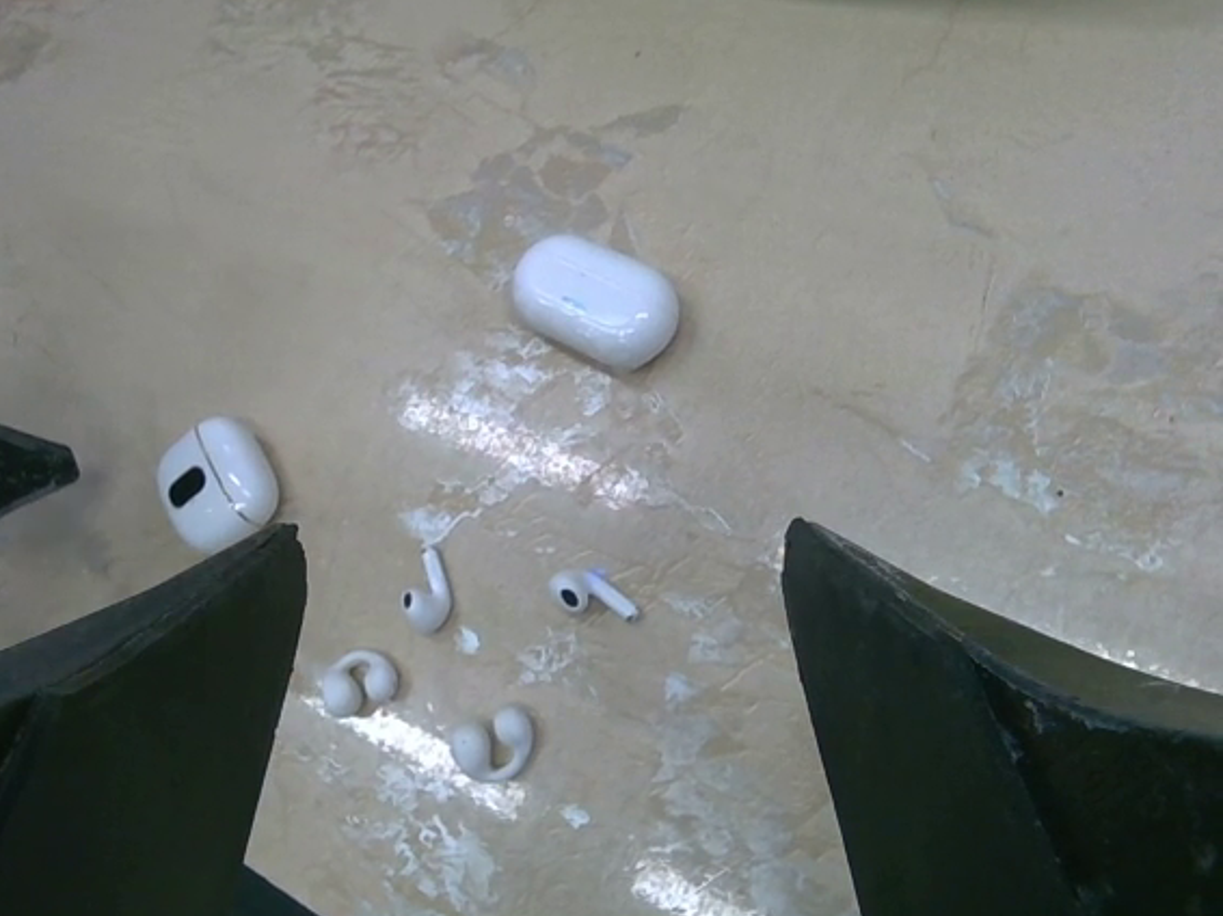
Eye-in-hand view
**camera to the earbud at pixel 472,748 distance pls**
Around 285 mm.

**camera to the white charging case at pixel 582,294 distance pls**
Around 309 mm.

**17 mm wide hole, the white charging case at pixel 582,294 pass or not
Write 1 for yes and 0 for no.**
0

**Give an estimate of the overall length of the white charging case at pixel 582,294.**
Around 66 mm.

